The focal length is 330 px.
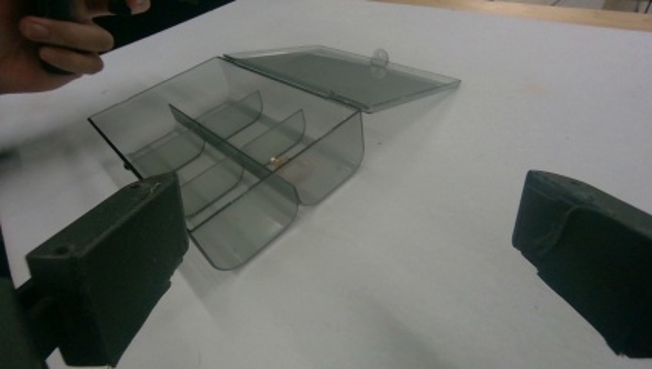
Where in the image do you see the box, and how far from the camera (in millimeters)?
[231,154], 247 millimeters

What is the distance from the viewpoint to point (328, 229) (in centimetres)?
19.8

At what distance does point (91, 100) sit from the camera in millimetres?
389

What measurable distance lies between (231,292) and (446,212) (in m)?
0.129

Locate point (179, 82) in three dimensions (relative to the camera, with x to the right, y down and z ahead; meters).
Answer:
(-0.128, -0.091, 0.294)

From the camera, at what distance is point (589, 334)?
13.8 centimetres

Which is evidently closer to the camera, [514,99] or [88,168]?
[514,99]

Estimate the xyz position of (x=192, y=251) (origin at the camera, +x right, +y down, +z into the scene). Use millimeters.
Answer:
(-80, 40, 203)

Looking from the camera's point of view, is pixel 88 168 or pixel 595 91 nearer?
pixel 595 91

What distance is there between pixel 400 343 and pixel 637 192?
0.515 feet

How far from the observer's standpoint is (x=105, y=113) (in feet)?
0.855

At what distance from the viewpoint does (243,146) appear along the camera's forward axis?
0.265 metres

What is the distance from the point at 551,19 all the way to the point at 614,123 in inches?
8.88

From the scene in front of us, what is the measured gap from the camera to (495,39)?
0.337 metres

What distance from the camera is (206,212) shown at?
0.223 meters

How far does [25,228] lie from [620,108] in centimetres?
43.9

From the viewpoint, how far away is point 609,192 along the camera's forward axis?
0.185 metres

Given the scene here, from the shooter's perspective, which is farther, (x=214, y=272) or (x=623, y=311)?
(x=214, y=272)
